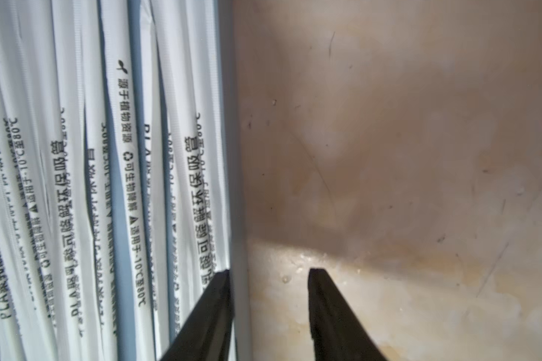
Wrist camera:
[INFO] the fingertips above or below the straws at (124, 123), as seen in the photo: Below.
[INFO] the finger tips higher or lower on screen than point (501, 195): Lower.
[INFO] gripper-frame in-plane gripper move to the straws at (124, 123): 6.7cm left and 4.6cm up.
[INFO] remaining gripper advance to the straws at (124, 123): 4.6cm.
